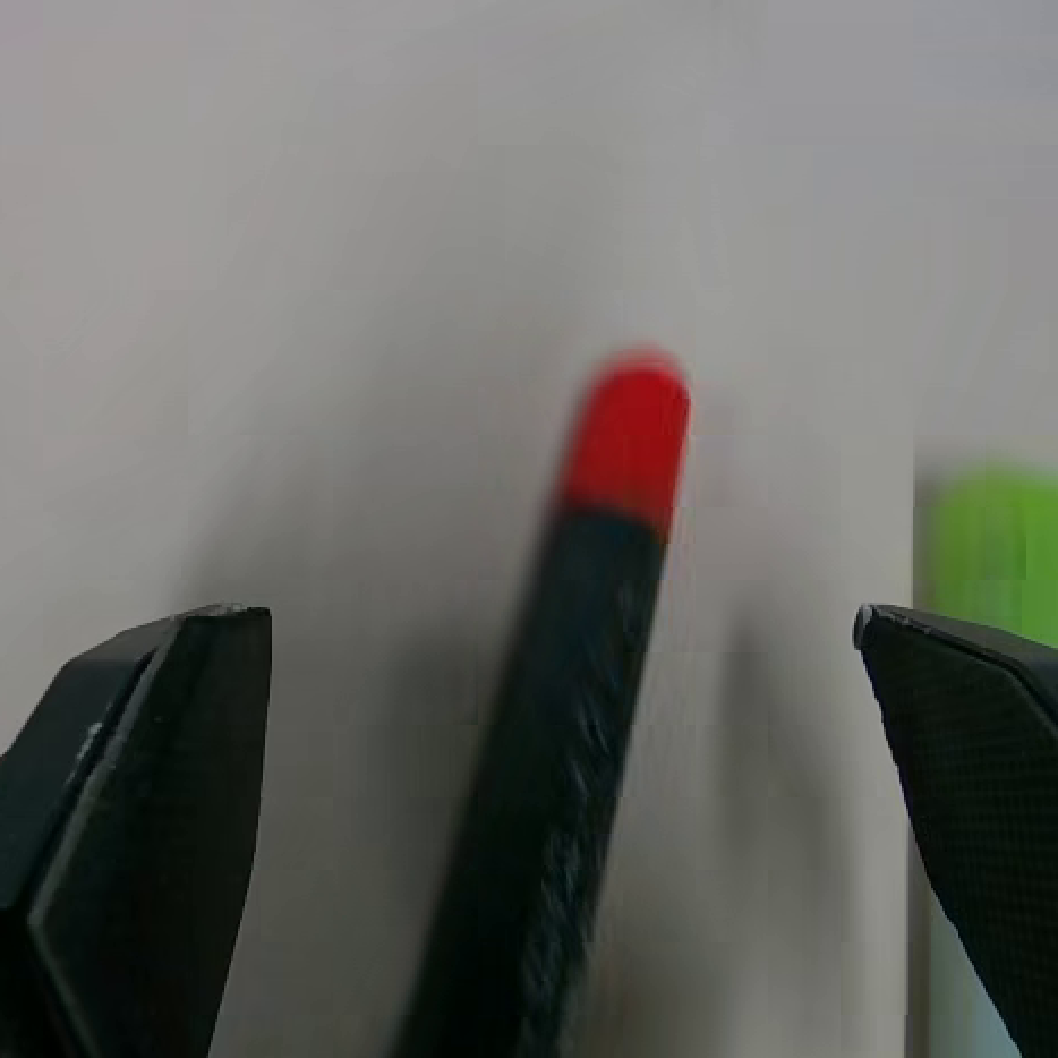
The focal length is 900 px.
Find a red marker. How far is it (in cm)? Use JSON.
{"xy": [569, 748], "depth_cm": 10.3}
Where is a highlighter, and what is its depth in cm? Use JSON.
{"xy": [1022, 592], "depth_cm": 12.4}
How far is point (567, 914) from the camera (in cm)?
9.0
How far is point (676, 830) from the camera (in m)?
0.112
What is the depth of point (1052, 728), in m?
0.068
